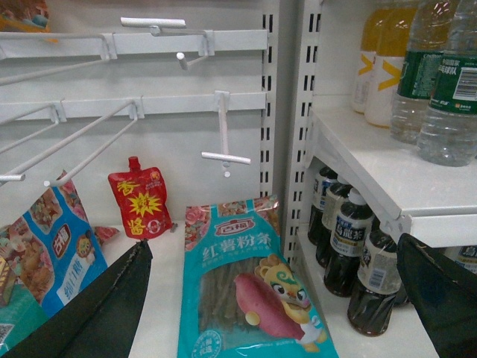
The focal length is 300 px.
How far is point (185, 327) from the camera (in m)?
0.413
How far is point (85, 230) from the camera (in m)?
0.412
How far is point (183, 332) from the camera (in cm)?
40.5
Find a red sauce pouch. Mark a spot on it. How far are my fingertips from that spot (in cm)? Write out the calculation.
Where the fingertips would meet: pixel (269, 254), depth ≈ 10.0 cm
Red sauce pouch: pixel (140, 203), depth ≈ 57.9 cm
Ahead = object depth - fingertip depth = 57.9 - 10.0 = 47.9 cm
Right of the fingertips ≈ -20.9 cm
Down from the fingertips ≈ 1.1 cm
Straight-line distance = √(ahead² + right² + down²) = √(47.9² + (-20.9)² + 1.1²) = 52.3 cm
